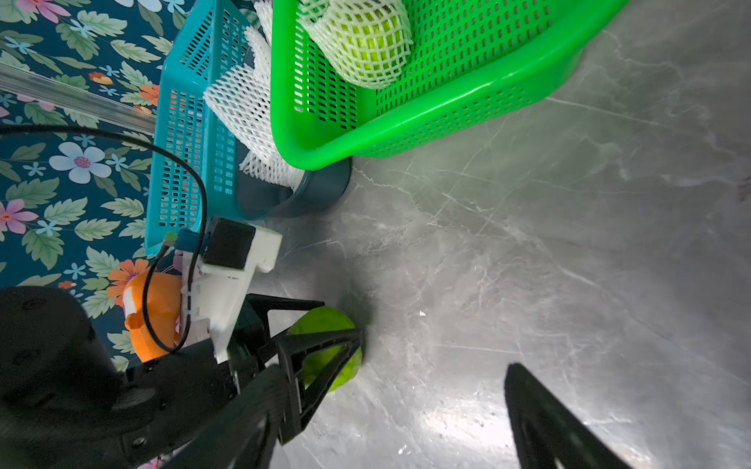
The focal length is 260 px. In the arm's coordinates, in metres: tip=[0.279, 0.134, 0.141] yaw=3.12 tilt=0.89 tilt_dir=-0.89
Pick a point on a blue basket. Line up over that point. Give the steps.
Blue basket: at (209, 153)
Spot straight below the gripper: (500, 328)
Gap right in the picture ≈ -0.290 m
Gap up in the picture ≈ 0.170 m
Picture right, in the arm's axes = (cos(yaw), sin(yaw)) = (cos(3.12), sin(3.12)) = (-1.000, 0.022)
Picture up, in the arm's axes = (-sin(yaw), cos(yaw)) = (-0.022, -1.000)
Move = gap right × picture right + gap up × picture up = -0.290 × (-1.000, 0.022) + 0.170 × (-0.022, -1.000) = (0.286, -0.176) m
Target = tip + move = (0.279, 0.134) + (0.286, -0.176) = (0.565, -0.042) m
Distance to move = √(0.286² + (-0.176)²) = 0.336 m
Lined up to begin with (within 0.02 m)? 0.336 ≥ 0.02, so no
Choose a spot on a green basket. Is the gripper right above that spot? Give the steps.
Green basket: at (486, 31)
Spot straight below the gripper: (500, 328)
Gap right in the picture ≈ 0.007 m (as if seen from straight overhead; perspective puts the point's pixel left of the landing spot)
Gap up in the picture ≈ 0.224 m
Picture right, in the arm's axes = (cos(yaw), sin(yaw)) = (cos(3.12), sin(3.12)) = (-1.000, 0.022)
Picture up, in the arm's axes = (-sin(yaw), cos(yaw)) = (-0.022, -1.000)
Move = gap right × picture right + gap up × picture up = 0.007 × (-1.000, 0.022) + 0.224 × (-0.022, -1.000) = (-0.012, -0.224) m
Target = tip + move = (0.279, 0.134) + (-0.012, -0.224) = (0.267, -0.090) m
Distance to move = √((-0.012)² + (-0.224)²) = 0.224 m
Lined up (within 0.02 m)? 0.224 ≥ 0.02, so no
